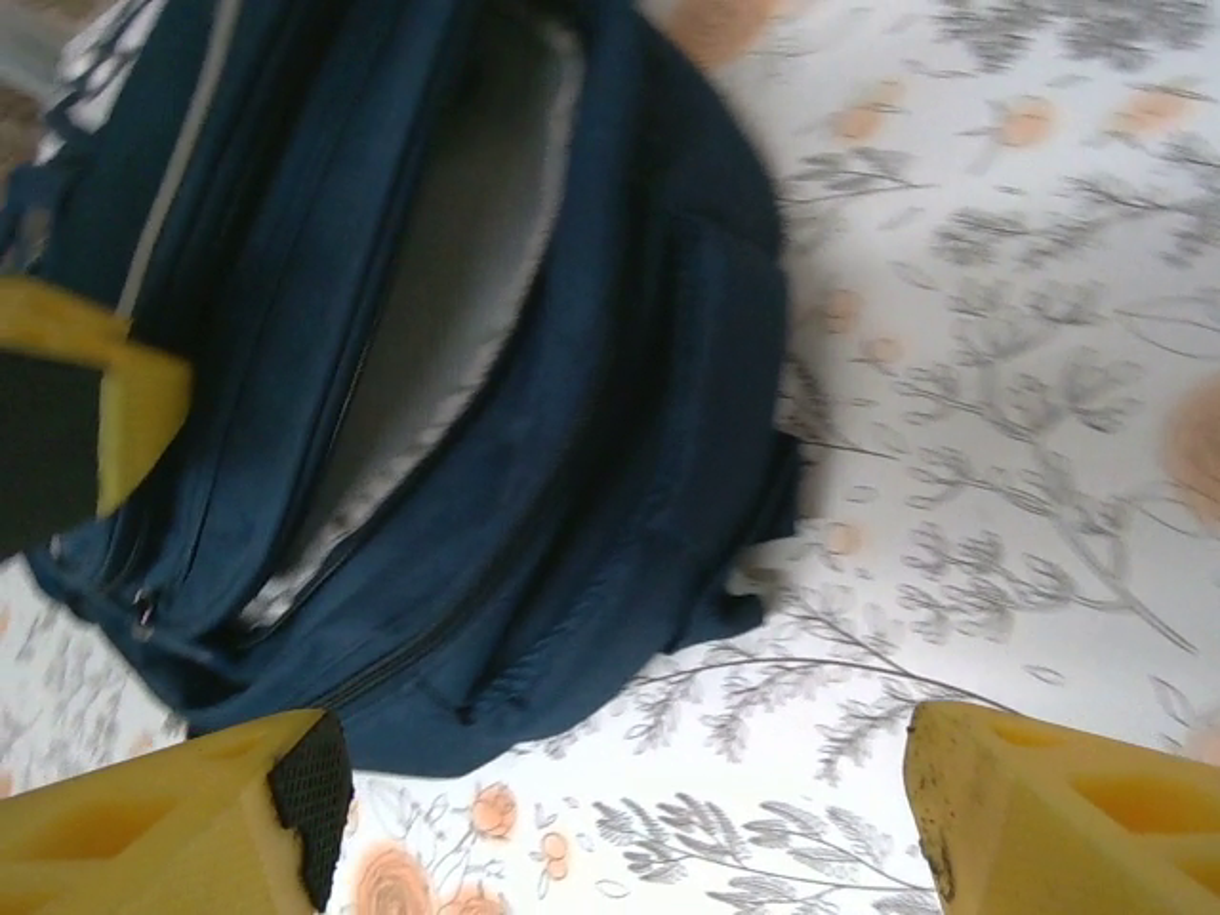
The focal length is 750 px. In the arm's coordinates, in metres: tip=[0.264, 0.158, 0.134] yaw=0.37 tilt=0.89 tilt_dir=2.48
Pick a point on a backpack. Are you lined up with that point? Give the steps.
Backpack: pixel (450, 246)
Where the gripper would land if lowered straight down: (875, 704)
Gap right in the picture ≈ -0.080 m
Gap up in the picture ≈ 0.122 m
Picture right, in the arm's axes = (cos(yaw), sin(yaw)) = (cos(0.37), sin(0.37)) = (0.932, 0.362)
Picture up, in the arm's axes = (-sin(yaw), cos(yaw)) = (-0.362, 0.932)
Move = gap right · picture right + gap up · picture up = -0.080 · (0.932, 0.362) + 0.122 · (-0.362, 0.932) = (-0.119, 0.085) m
Goal = tip + move = (0.264, 0.158) + (-0.119, 0.085) = (0.145, 0.243) m
Length of the move = √((-0.119)² + 0.085²) = 0.146 m
Lined up (within 0.02 m)? 0.146 ≥ 0.02, so no
